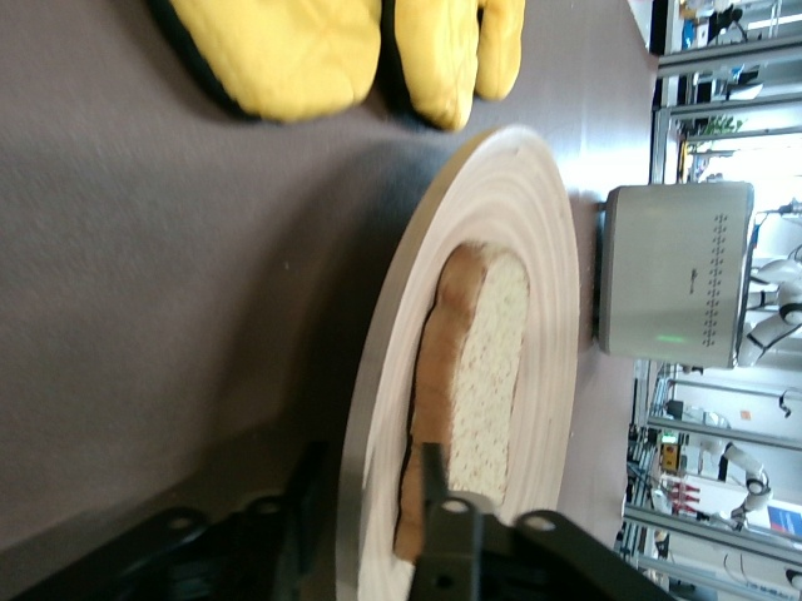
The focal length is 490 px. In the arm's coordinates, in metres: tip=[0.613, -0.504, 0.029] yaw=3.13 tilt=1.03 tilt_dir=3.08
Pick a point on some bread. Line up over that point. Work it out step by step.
Bread: at (471, 338)
Spot straight below the gripper: (369, 487)
Error right in the picture ≈ 0.068 m
Error up in the picture ≈ 0.041 m
Picture right, in the arm's axes = (cos(yaw), sin(yaw)) = (cos(3.13), sin(3.13)) = (-1.000, 0.012)
Picture up, in the arm's axes = (-sin(yaw), cos(yaw)) = (-0.012, -1.000)
Move = error right × picture right + error up × picture up = 0.068 × (-1.000, 0.012) + 0.041 × (-0.012, -1.000) = (-0.068, -0.040) m
Goal = tip + move = (0.613, -0.504) + (-0.068, -0.040) = (0.545, -0.544) m
Length of the move = √((-0.068)² + (-0.040)²) = 0.079 m
Lined up already (within 0.02 m)? 0.079 ≥ 0.02, so no
